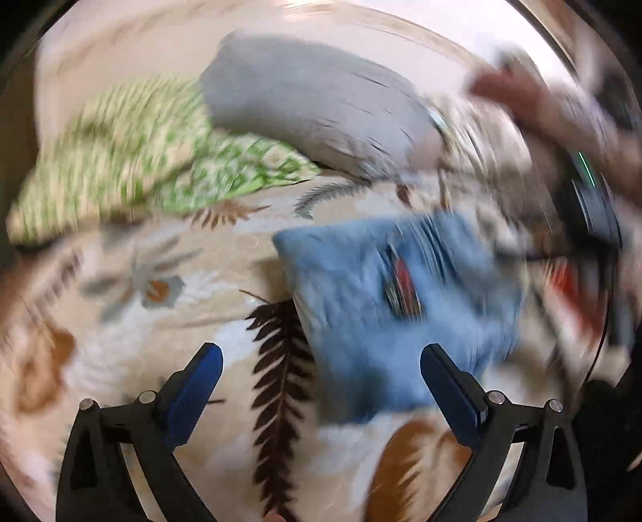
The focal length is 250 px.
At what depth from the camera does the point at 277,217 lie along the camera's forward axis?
36.9 centimetres

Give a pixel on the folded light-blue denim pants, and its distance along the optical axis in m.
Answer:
[397, 313], 0.164 m

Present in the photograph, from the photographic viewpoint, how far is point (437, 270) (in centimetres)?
21.6

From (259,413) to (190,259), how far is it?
20.2 centimetres

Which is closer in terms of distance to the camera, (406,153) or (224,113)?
(224,113)

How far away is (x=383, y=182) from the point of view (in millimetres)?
501

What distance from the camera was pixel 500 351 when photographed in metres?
0.17

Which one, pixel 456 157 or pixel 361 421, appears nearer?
pixel 361 421

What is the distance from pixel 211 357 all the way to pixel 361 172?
48.4 cm

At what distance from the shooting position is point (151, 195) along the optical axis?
329 mm

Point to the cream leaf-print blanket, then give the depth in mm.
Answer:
[133, 321], 194 mm

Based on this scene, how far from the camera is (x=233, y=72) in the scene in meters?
0.40

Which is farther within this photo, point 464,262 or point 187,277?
point 187,277

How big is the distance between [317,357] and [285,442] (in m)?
0.07

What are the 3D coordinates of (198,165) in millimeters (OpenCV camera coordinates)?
(-212, -193, 363)

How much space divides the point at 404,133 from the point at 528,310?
44.6 cm

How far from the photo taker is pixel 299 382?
0.615ft

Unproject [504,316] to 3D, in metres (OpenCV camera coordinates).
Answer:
(0.158, 0.035, 0.165)

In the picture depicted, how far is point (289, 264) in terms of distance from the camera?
0.21 m
